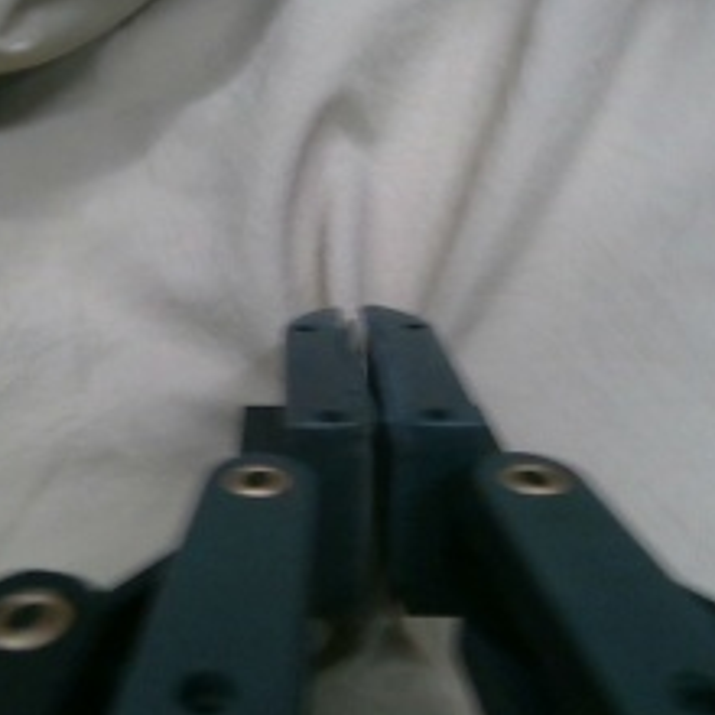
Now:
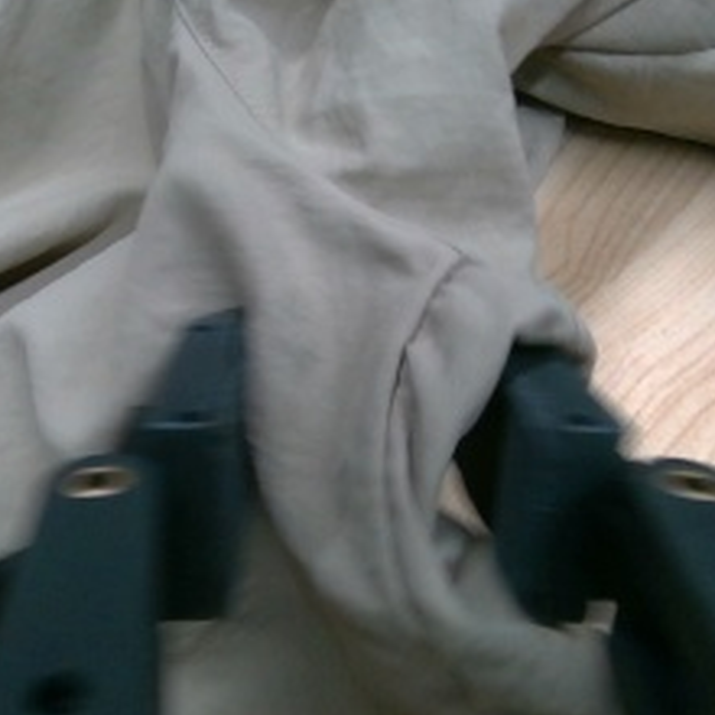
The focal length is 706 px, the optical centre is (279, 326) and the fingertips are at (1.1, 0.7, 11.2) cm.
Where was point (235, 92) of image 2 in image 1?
out of view
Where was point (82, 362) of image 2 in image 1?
[577, 83]
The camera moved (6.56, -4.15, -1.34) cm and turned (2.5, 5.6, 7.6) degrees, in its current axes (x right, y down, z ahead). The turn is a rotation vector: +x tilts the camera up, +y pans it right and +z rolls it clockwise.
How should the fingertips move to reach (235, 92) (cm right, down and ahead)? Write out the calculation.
Same point in image 1: out of view, so can't triangulate
Estimated depth ≈ 12.8 cm
Right of the camera = (x - centre x) × depth / focal length = (235 - 279) × 12.8 / 706 = -0.8 cm
Down from the camera = (y - centre y) × depth / focal length = (92 - 326) × 12.8 / 706 = -4.2 cm
From the fingertips = (right, down, depth) - fingertips = (-0.8, -4.2, 12.8) - (1.1, 0.7, 11.2) = (-1.9, -4.9, 1.6) cm
Would the fingertips close on that exact spot? no
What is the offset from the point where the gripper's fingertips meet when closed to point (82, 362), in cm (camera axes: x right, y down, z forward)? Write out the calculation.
Same point in image 1: (577, 83)
Lens distortion: small
Without the rotation = (577, 83) rotated by (-2.5, -5.6, -7.6) degrees = (465, 93)
Shift in x = 465 - 82 = 383 px
Pixels from centre = 465 - 279 = 186 px
Depth = (focal length × move right - pixels from centre × move ahead) / shift = (706 × 6.56 - 186 × (-1.34)) / 383 = (4631.36 - (-249.24)) / 383 = 4880.6 / 383 = 12.7 cm
Right of the camera = (x - centre x) × depth / focal length = (82 - 279) × 12.7 / 706 = -3.5 cm
Down from the camera = (y - centre y) × depth / focal length = (362 - 326) × 12.7 / 706 = 0.6 cm
From the fingertips = (right, down, depth) - fingertips = (-3.5, 0.6, 12.7) - (1.1, 0.7, 11.2) = (-4.6, -0.1, 1.5) cm
Would the fingertips close on that exact spot? maybe
